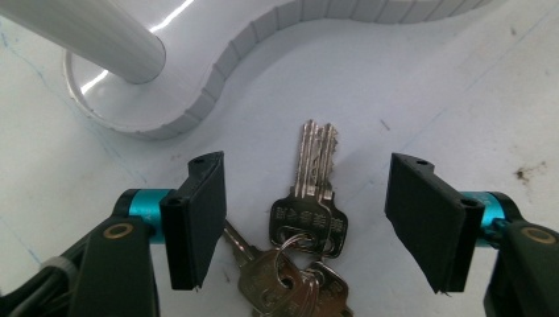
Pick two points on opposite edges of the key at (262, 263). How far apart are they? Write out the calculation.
Physical span ≈ 2.2 cm
Edges: (239, 289), (276, 249)
Apparent span = √((276 - 239)² + (289 - 249)²) = 54 px
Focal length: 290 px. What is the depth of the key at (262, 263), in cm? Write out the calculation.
Distance from the camera = focal length × physical span / apparent span = 290 × 2.2 / 54 = 11.8 cm
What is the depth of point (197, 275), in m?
0.07
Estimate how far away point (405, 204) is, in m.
0.08
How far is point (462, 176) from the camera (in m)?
0.12
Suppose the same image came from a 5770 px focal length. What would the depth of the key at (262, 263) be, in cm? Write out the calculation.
Distance from the camera = focal length × physical span / apparent span = 5770 × 2.2 / 54 = 235.1 cm
